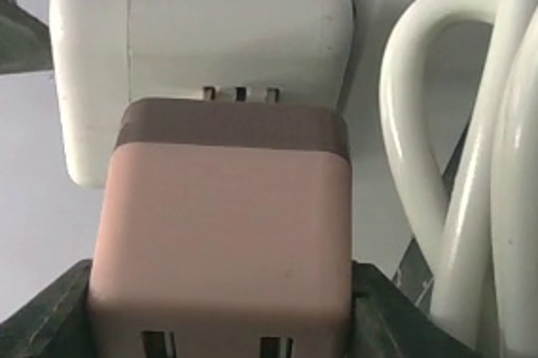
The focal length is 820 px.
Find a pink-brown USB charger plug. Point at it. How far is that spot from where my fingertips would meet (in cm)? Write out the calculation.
Where the fingertips would meet: at (223, 280), depth: about 14.9 cm
Pink-brown USB charger plug: at (222, 232), depth: about 12.6 cm
Forward = object depth - fingertip depth = 12.6 - 14.9 = -2.3 cm
Right of the fingertips: about 0.1 cm
Down from the fingertips: about -1.0 cm
Distance = sqrt(forward^2 + right^2 + down^2) = sqrt((-2.3)^2 + 0.1^2 + (-1.0)^2) = 2.5 cm
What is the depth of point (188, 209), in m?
0.128
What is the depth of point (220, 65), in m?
0.155
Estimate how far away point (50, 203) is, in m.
0.740
